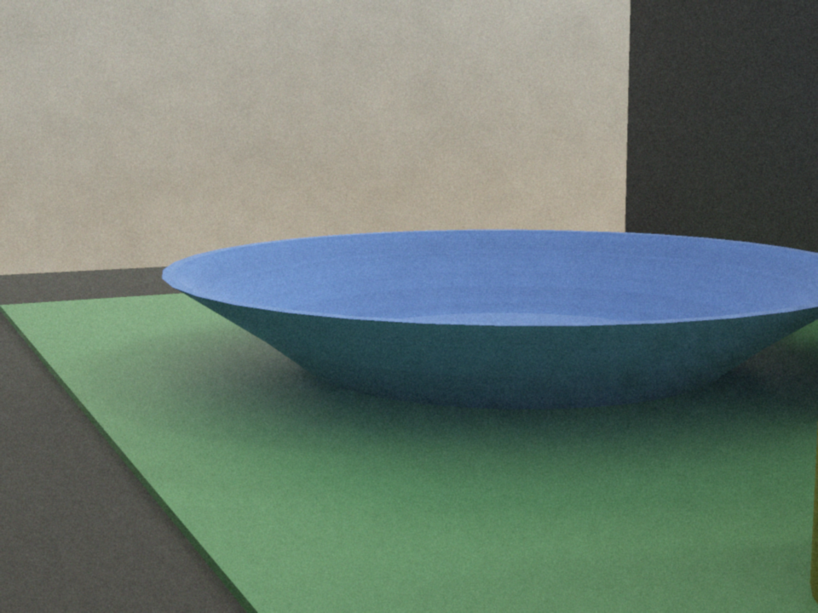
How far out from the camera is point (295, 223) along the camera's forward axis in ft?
2.522

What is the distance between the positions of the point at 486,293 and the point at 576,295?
0.027m

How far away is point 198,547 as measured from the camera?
0.201 meters

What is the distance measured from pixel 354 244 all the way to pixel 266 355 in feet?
0.221

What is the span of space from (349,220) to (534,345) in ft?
1.751

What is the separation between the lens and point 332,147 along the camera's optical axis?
0.770 m

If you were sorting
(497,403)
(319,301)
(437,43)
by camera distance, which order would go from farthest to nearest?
(437,43)
(319,301)
(497,403)

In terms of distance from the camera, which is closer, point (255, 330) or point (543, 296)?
point (255, 330)

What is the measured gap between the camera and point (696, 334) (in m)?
0.257

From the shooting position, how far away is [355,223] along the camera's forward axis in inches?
30.80

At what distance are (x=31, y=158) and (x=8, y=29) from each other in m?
0.069

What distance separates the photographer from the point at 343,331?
0.858 feet

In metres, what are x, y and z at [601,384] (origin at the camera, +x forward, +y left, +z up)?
(0.274, -0.040, -0.016)

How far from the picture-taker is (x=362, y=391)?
0.971 feet

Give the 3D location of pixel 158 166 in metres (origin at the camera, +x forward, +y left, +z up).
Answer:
(0.734, 0.140, 0.078)

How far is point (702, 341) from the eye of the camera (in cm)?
26.2

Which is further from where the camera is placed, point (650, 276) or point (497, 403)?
point (650, 276)

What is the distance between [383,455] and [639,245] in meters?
0.173

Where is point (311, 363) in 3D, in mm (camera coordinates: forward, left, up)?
(296, 22, -13)

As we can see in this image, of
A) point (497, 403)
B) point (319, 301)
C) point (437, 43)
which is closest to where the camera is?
point (497, 403)

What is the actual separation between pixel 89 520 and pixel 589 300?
200mm

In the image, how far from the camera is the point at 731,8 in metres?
0.470
